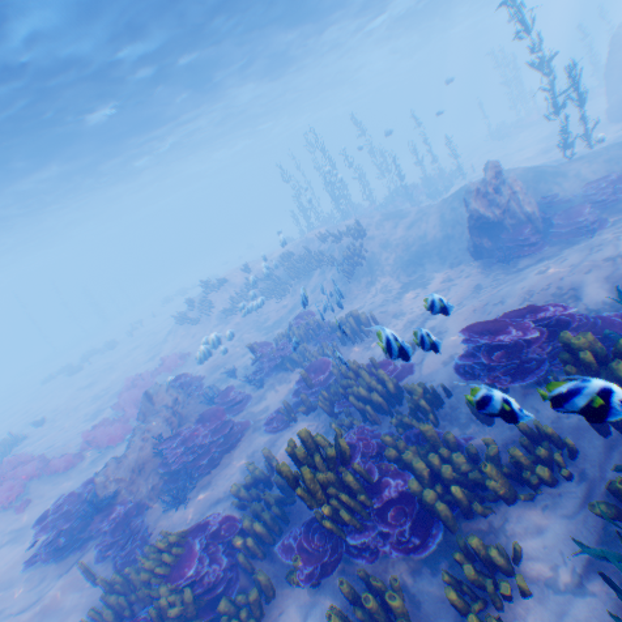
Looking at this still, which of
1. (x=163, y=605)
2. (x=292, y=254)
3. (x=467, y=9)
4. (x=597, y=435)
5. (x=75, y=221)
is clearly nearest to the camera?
(x=597, y=435)

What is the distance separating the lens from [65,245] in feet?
223

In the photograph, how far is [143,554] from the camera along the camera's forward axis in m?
7.41

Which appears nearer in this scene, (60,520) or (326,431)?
(326,431)

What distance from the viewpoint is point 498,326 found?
6.07 m

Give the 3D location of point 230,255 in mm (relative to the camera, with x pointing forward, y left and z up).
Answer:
(61769, 11687, 8262)

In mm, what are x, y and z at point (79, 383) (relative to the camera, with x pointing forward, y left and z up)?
(28393, 15212, -4726)

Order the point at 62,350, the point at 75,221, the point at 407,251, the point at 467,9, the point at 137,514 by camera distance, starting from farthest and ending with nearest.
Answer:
the point at 62,350 > the point at 75,221 > the point at 467,9 > the point at 407,251 > the point at 137,514

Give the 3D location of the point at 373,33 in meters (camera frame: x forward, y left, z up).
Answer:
(33.49, -5.18, 22.96)

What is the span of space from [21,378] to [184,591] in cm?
5181

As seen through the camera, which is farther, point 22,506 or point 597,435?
point 22,506

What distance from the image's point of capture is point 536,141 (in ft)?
92.6

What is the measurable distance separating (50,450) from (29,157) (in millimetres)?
15539

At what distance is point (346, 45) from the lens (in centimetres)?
3300

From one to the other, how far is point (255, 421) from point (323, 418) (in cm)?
266

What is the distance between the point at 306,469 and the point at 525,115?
41.7m

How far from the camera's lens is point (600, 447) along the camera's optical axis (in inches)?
194

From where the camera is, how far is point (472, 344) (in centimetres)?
627

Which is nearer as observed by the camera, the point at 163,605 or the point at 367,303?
the point at 163,605

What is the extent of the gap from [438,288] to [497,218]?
2.85m

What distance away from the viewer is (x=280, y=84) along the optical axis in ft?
114

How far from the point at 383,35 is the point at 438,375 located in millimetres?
38322

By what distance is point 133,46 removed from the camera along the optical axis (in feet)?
54.4
